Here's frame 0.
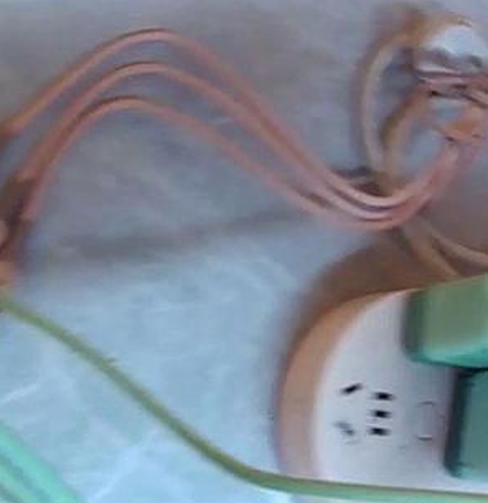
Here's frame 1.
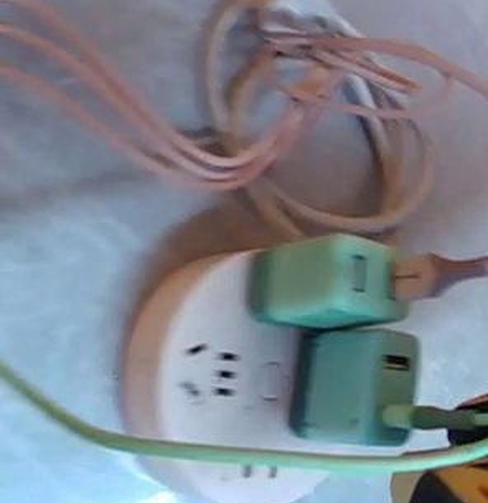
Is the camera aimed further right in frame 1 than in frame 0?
yes
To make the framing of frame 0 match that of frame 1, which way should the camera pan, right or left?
right
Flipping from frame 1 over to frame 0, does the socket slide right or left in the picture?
right
